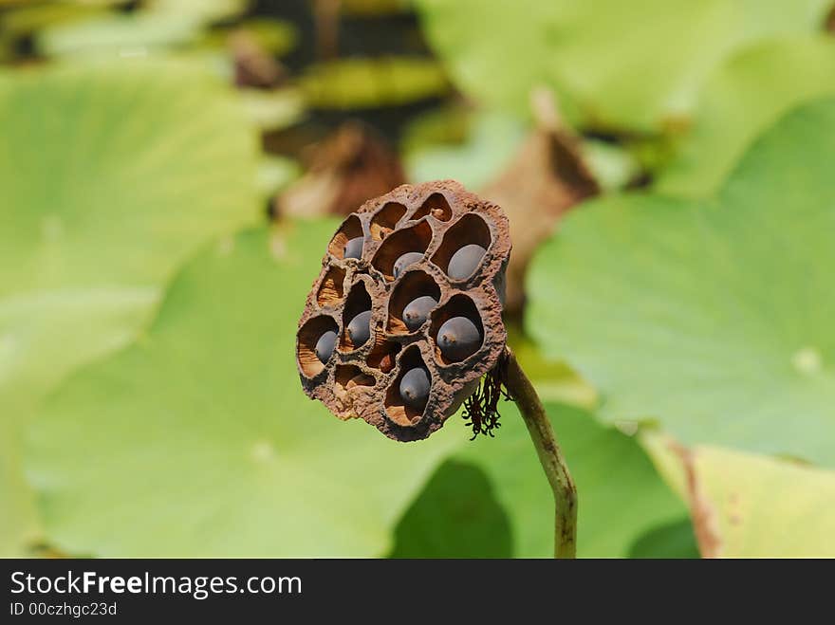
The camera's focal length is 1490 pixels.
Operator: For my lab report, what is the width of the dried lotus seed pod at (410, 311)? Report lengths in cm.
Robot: 8.5
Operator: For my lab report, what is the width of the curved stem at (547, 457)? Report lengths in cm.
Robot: 0.8
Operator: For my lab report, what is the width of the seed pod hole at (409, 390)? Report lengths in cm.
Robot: 1.4
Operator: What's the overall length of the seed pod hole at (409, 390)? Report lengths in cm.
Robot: 2.6
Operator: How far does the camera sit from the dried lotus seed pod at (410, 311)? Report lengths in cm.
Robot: 48.9
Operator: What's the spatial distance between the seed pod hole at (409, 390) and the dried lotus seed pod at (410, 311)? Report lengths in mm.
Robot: 26
